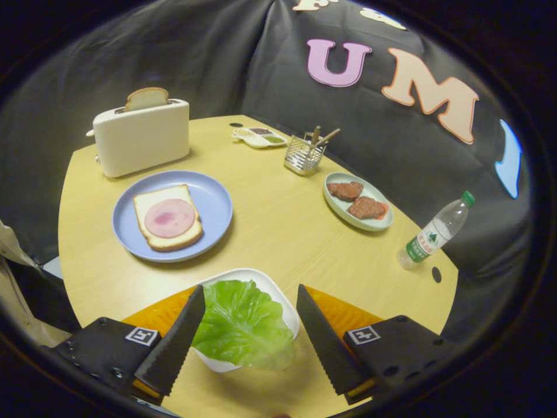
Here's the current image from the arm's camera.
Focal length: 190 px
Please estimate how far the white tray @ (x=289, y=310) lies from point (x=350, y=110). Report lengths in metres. 0.769
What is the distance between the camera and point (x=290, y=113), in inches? 31.5
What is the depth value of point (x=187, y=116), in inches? 13.4
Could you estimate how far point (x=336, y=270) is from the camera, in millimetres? 312
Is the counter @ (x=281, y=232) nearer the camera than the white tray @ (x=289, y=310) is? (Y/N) N
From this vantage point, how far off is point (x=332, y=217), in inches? 16.2
